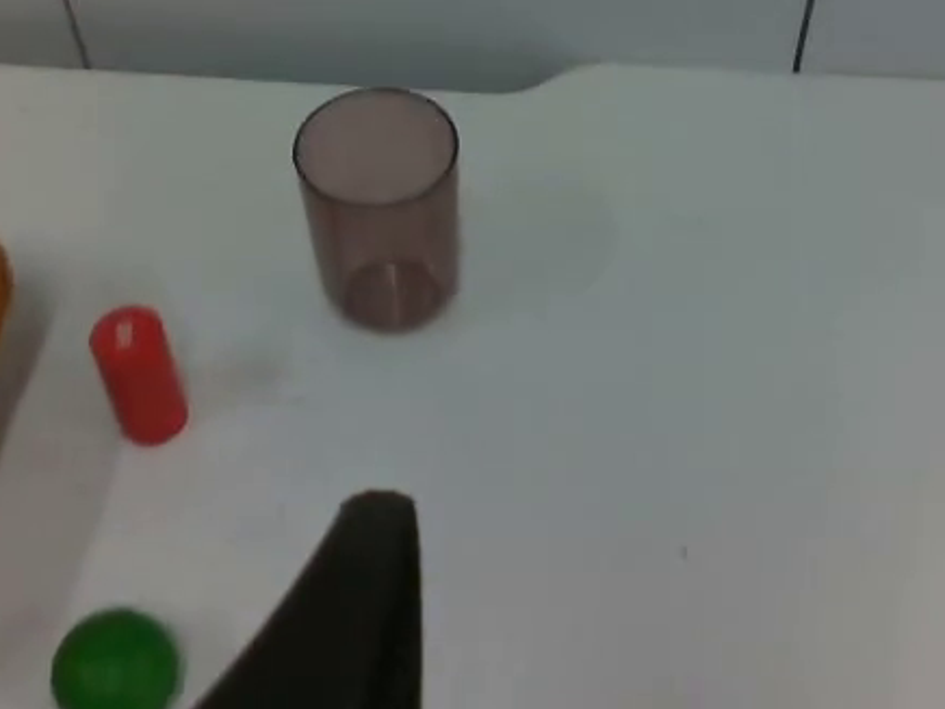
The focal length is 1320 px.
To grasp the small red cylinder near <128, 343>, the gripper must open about 0.028m.
